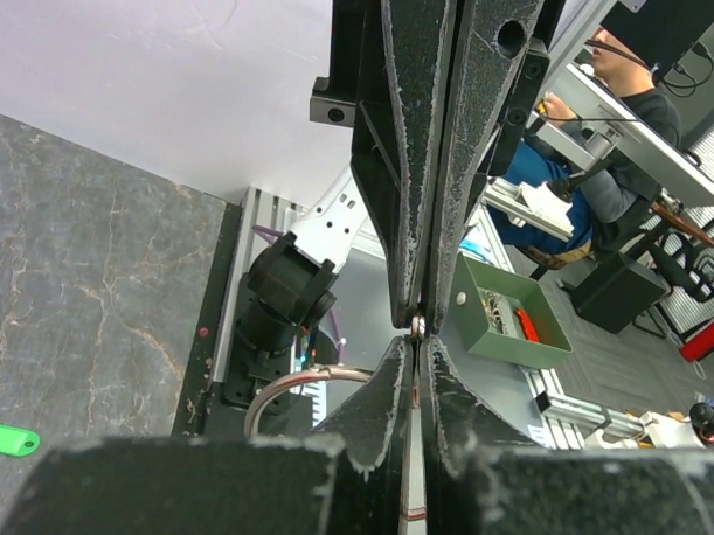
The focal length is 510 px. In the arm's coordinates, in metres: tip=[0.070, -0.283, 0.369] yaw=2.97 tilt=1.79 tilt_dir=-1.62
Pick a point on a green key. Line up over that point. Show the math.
Green key: at (1, 439)
Where the gripper would land: below the picture
Offset right in the picture ≈ -0.163 m
Offset up in the picture ≈ 0.130 m
Picture right, in the arm's axes = (cos(yaw), sin(yaw)) = (cos(2.97), sin(2.97)) = (-0.985, 0.171)
Picture up, in the arm's axes = (-sin(yaw), cos(yaw)) = (-0.171, -0.985)
Move = offset right × picture right + offset up × picture up = -0.163 × (-0.985, 0.171) + 0.130 × (-0.171, -0.985) = (0.138, -0.156) m
Goal = tip + move = (0.070, -0.283) + (0.138, -0.156) = (0.208, -0.439) m
Distance to move = √(0.138² + (-0.156)²) = 0.208 m
Already lined up (within 0.02 m)? 0.208 ≥ 0.02, so no
